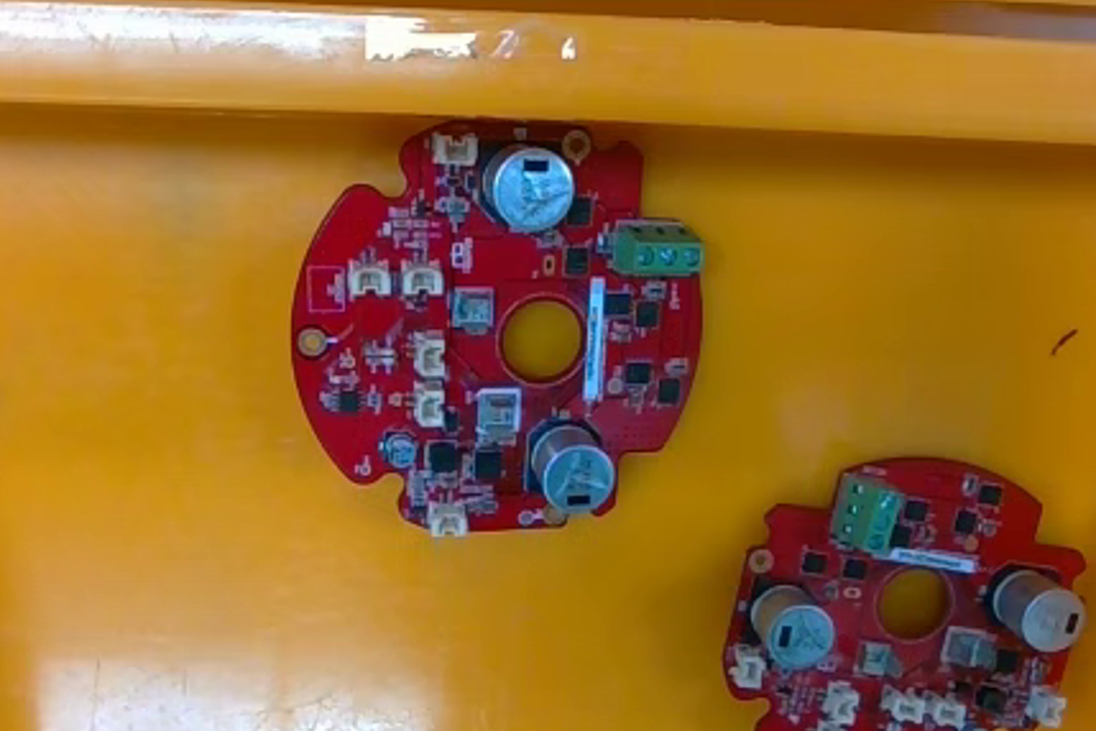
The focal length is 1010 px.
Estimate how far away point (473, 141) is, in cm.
20.1
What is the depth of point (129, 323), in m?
0.223
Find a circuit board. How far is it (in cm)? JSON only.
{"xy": [806, 624], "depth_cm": 23.2}
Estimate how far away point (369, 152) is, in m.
0.213
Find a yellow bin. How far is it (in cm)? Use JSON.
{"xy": [926, 95], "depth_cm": 15.5}
